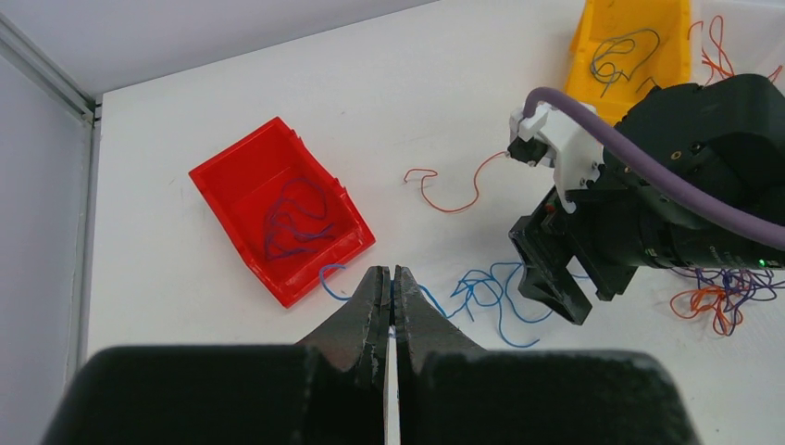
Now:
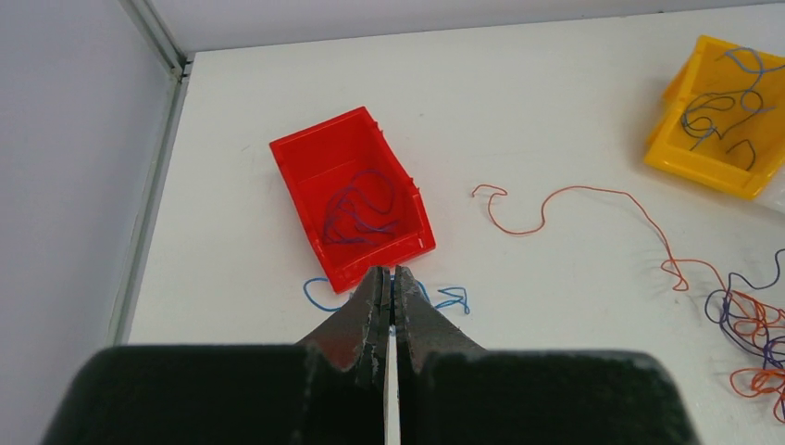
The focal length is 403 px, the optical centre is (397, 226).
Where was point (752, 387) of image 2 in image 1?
[691, 308]
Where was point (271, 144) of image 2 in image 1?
[190, 173]
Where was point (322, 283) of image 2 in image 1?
[269, 300]
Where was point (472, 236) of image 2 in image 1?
[411, 222]
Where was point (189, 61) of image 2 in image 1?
[98, 104]
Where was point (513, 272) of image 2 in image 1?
[456, 248]
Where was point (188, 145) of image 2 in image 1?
[111, 190]
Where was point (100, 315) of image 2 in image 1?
[50, 384]
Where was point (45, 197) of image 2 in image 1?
out of view
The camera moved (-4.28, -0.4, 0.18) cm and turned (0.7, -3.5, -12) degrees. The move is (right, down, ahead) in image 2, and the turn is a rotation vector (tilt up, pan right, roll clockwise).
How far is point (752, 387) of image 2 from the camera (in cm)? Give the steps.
Same point in image 1: (691, 308)
Lens distortion: small
Without the rotation = (691, 308) rotated by (-0.7, 3.5, 12) degrees = (706, 382)
Shift in x = 706 - 752 = -46 px
Pixels from centre = 706 - 397 = 309 px
Depth = (focal length * move right - pixels from centre * move ahead) / shift = (403 * (-4.28) - 309 * 0.18) / (-46) = (-1724.84 - 55.62) / (-46) = -1780.46 / (-46) = 38.7 cm
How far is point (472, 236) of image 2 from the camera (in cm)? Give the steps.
Same point in image 1: (411, 222)
Lens distortion: small
Without the rotation = (411, 222) rotated by (-0.7, 3.5, 12) degrees = (436, 232)
Shift in x = 436 - 472 = -36 px
Pixels from centre = 436 - 397 = 39 px
Depth = (focal length * move right - pixels from centre * move ahead) / shift = (403 * (-4.28) - 39 * 0.18) / (-36) = (-1724.84 - 7.02) / (-36) = -1731.86 / (-36) = 48.1 cm
